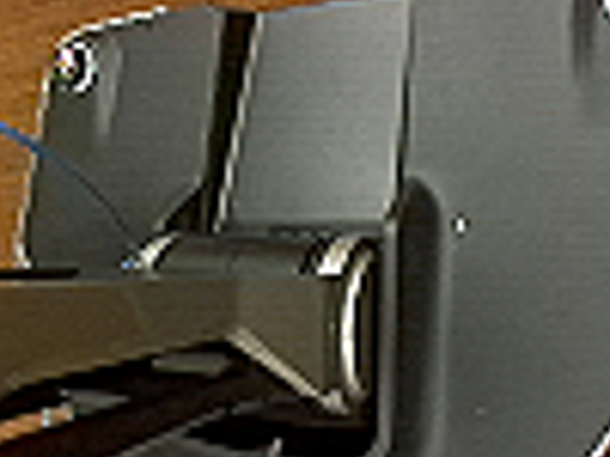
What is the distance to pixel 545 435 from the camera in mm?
350

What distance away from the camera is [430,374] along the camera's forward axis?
384mm

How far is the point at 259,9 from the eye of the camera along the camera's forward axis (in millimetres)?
609

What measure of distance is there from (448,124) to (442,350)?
0.175 meters

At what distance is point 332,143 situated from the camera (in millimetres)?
507

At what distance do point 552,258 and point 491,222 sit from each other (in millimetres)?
50

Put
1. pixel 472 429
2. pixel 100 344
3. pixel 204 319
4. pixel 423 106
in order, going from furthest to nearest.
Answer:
pixel 423 106 → pixel 472 429 → pixel 204 319 → pixel 100 344

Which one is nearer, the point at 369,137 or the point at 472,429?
the point at 472,429

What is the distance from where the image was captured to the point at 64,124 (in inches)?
24.49

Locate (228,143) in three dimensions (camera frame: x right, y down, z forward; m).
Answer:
(-0.072, -0.083, 0.549)

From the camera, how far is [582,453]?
1.114 ft

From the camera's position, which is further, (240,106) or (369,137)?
(240,106)

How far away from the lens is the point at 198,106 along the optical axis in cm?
54.7

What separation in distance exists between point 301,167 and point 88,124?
0.810 feet

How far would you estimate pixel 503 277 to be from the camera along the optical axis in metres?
0.382

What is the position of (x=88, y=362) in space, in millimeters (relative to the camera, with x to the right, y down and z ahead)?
(-75, 47, 203)

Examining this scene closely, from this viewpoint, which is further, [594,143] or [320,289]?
[594,143]

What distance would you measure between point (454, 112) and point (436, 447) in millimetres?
252

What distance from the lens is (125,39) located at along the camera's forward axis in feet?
2.004

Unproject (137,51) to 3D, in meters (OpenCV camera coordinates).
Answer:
(-0.172, -0.184, 0.598)

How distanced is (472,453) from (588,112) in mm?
257

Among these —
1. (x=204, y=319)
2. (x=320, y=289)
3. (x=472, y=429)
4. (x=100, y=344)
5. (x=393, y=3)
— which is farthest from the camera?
(x=393, y=3)

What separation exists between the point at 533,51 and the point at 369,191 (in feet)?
0.563
